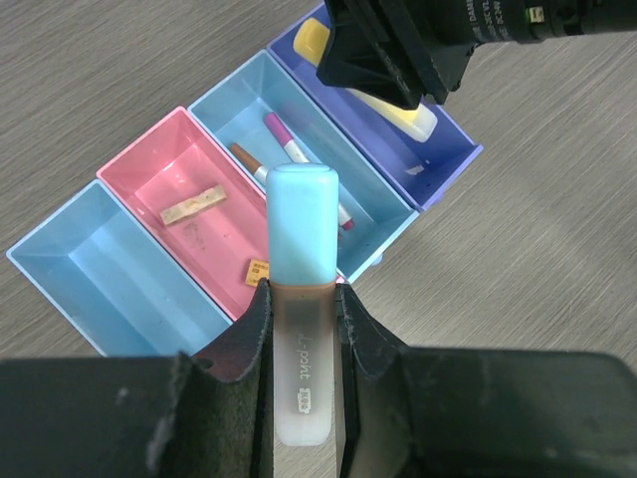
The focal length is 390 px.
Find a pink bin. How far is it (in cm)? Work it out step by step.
Location: (173, 163)
Opposite edges: (138, 139), (250, 259)
Span in pixels = sqrt((250 - 138)^2 + (259 - 139)^2) = 164 px
Real span ≈ 12.8 cm
Distance = focal length * real span / span in pixels = 390 * 12.8 / 164 = 30.4 cm
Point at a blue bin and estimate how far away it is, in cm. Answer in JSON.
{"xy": [90, 258], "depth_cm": 31.5}
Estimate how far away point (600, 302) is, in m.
0.392
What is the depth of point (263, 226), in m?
0.338
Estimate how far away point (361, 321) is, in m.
0.103
